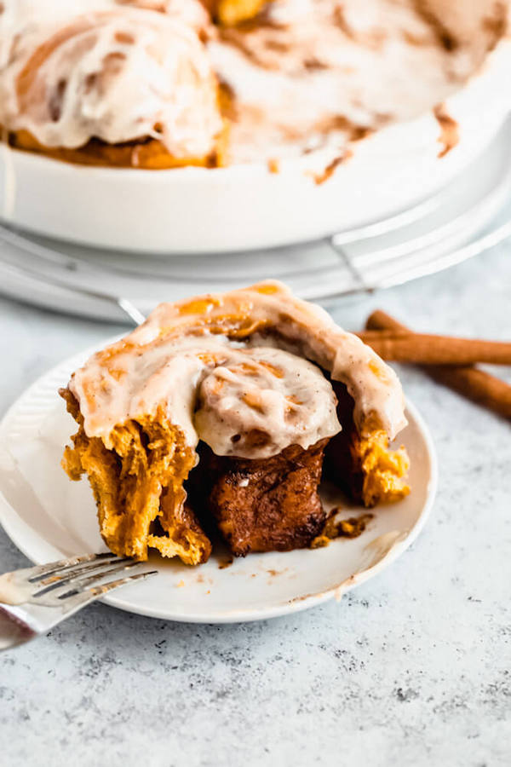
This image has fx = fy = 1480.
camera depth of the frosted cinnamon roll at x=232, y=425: 44 cm
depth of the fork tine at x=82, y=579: 43 cm
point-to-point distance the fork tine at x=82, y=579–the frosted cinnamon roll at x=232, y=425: 6 cm
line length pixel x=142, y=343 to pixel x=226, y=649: 10 cm
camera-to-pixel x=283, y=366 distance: 46 cm
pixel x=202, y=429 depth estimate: 44 cm
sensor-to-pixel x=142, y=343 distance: 46 cm
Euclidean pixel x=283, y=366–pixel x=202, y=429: 3 cm
